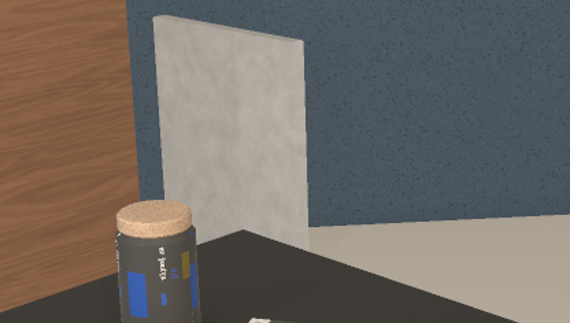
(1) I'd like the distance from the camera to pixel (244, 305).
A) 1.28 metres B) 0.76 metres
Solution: A)
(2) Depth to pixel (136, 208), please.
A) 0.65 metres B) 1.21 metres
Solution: B)
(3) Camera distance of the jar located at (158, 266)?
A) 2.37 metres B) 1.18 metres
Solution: B)
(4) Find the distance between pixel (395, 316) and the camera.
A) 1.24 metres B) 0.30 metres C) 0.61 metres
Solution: A)
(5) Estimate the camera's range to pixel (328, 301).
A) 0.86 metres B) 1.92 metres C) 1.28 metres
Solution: C)
